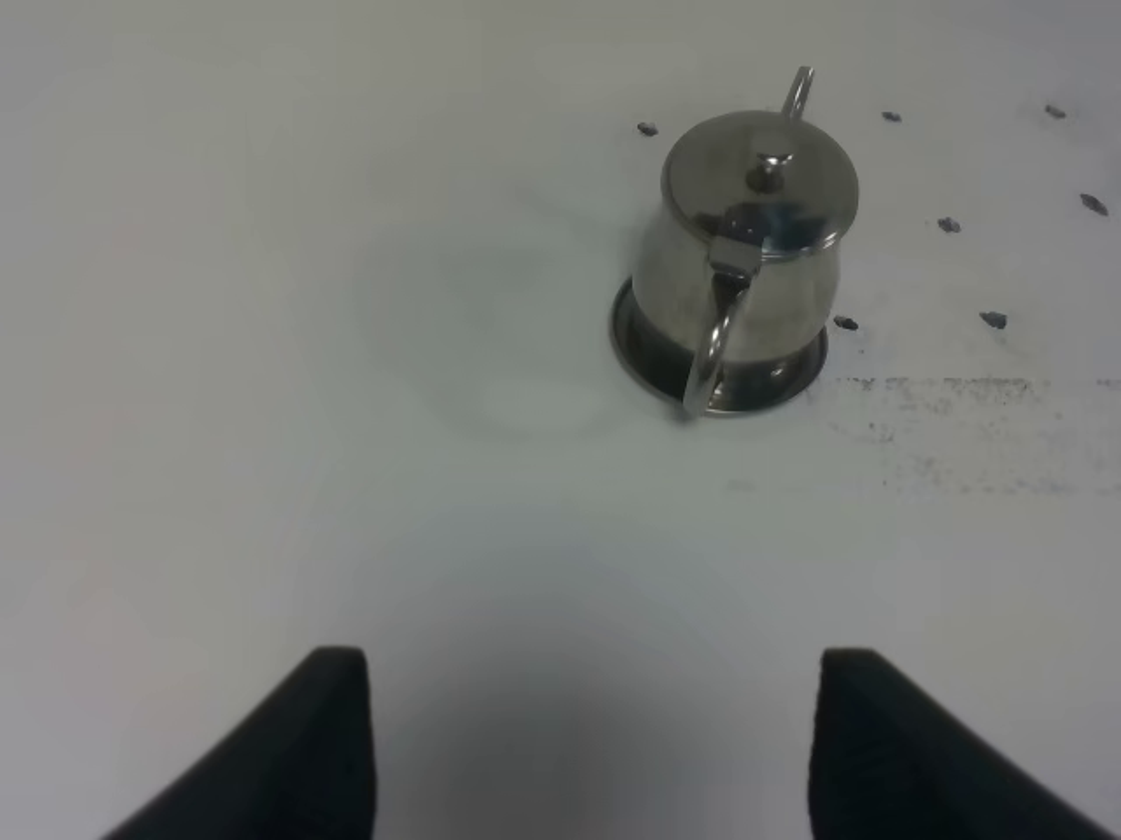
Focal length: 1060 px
Question: check: width of the stainless steel teapot at (722, 310) < 12cm? Write 1 for yes and 0 for no.
Answer: 1

Question: What's the span of the stainless steel teapot at (722, 310) along its longest direction?
Answer: 11.3cm

Question: From the camera, how far is the stainless steel teapot at (722, 310)?
Answer: 38.3cm

